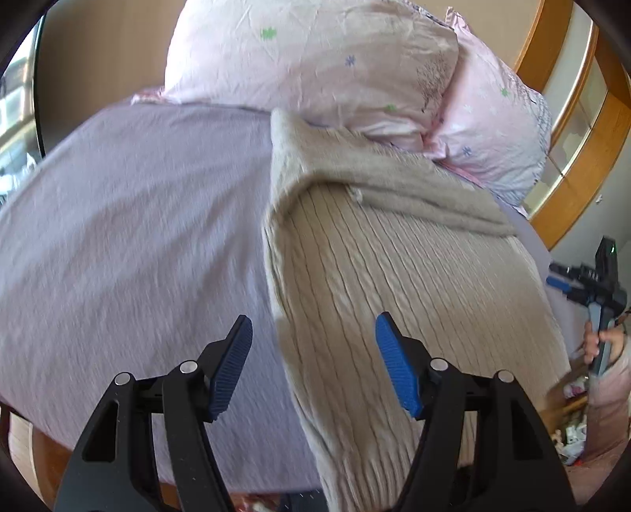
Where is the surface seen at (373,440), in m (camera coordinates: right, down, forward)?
(0.029, 0.089, 0.094)

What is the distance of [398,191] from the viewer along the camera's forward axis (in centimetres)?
24.7

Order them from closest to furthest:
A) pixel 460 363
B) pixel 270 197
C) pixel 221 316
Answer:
1. pixel 221 316
2. pixel 460 363
3. pixel 270 197

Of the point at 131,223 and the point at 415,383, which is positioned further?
the point at 131,223

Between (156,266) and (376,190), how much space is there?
210 mm

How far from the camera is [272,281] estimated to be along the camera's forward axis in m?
0.135

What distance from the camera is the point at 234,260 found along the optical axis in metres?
0.141

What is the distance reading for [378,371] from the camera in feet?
0.399

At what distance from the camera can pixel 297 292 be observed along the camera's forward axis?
13.9cm

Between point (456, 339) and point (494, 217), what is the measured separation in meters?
0.284

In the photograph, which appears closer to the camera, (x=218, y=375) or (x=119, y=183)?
(x=218, y=375)

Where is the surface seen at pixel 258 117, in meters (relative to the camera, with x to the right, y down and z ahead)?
(-0.082, -0.206, 0.294)

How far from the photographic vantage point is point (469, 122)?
1.158 feet

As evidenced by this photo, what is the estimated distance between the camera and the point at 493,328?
6.84 inches

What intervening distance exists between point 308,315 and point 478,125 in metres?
0.502

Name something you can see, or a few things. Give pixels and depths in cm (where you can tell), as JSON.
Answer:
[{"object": "beige cable-knit sweater", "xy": [394, 276]}, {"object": "lilac bed sheet", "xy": [130, 236], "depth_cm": 12.5}]

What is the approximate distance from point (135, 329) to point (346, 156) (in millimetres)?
257

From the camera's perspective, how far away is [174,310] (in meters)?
0.108
